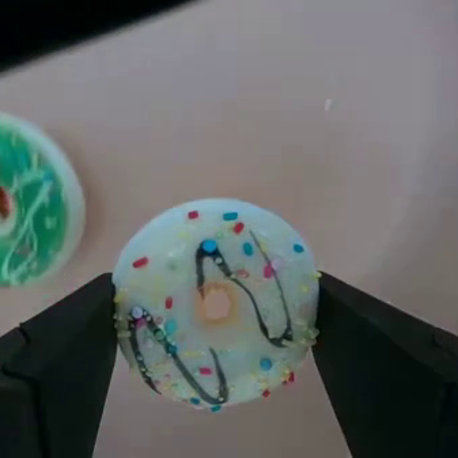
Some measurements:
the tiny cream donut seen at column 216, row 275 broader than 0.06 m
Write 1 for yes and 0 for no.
0
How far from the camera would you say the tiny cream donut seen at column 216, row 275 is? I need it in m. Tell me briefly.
0.092 m, roughly.
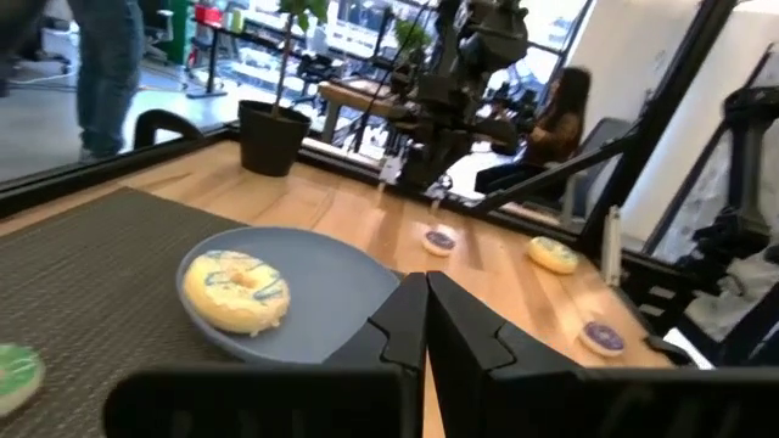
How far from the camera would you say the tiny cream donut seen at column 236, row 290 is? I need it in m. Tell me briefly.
0.297 m, roughly.
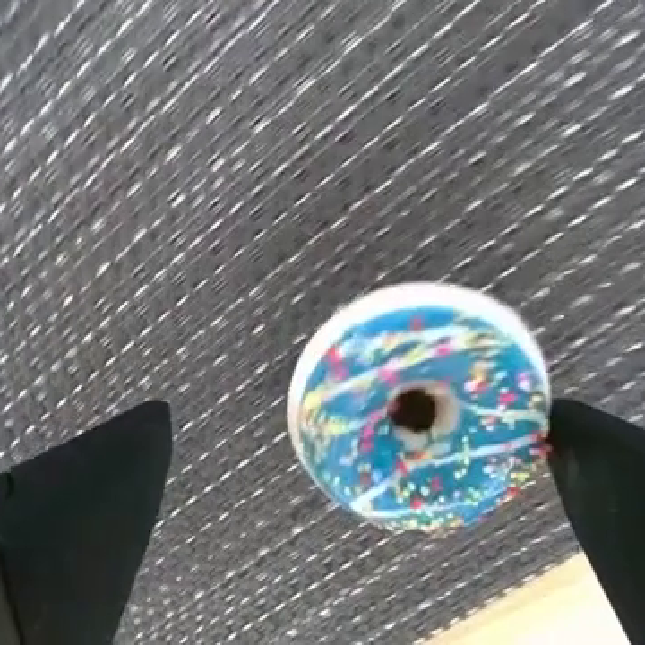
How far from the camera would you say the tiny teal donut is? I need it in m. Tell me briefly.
0.101 m, roughly.
